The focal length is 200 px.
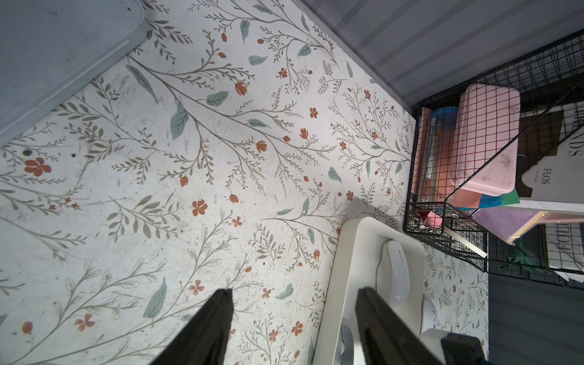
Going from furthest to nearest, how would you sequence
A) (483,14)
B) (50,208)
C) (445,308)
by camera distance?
(445,308), (483,14), (50,208)

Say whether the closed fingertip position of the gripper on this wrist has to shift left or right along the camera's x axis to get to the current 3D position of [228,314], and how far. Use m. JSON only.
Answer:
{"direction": "left", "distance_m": 0.029}

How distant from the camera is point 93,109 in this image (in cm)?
19.3

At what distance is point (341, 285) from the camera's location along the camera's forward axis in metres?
0.285

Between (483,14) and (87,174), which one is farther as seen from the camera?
(483,14)

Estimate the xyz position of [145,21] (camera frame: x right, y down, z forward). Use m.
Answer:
(-0.143, -0.148, 0.200)

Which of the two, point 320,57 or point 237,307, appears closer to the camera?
point 237,307

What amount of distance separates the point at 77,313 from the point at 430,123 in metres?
0.621

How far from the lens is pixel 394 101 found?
1.463ft

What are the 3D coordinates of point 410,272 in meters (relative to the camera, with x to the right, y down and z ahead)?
(0.220, 0.157, 0.380)

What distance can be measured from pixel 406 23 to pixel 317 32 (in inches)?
6.10

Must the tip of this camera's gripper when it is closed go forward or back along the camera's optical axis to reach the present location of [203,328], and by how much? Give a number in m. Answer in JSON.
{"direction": "back", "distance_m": 0.027}

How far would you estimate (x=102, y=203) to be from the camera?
0.621 ft

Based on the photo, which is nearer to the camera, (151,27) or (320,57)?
(151,27)

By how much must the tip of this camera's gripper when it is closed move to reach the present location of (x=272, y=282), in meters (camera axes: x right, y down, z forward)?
(-0.025, 0.071, 0.170)

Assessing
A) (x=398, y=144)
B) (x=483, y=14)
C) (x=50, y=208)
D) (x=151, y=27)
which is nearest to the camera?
(x=50, y=208)

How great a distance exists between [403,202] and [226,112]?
37.8cm

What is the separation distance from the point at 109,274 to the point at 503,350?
0.949 meters

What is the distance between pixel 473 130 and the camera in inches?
15.01

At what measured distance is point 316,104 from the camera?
0.334m

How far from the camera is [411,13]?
0.340 metres

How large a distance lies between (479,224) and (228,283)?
49.2 centimetres

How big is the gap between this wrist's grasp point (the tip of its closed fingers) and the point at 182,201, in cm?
17.7

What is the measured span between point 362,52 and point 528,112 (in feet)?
1.106

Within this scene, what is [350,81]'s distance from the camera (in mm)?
380

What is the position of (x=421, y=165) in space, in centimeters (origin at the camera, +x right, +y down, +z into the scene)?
(28.1, -3.5, 44.5)

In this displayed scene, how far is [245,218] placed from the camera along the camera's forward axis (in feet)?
0.840
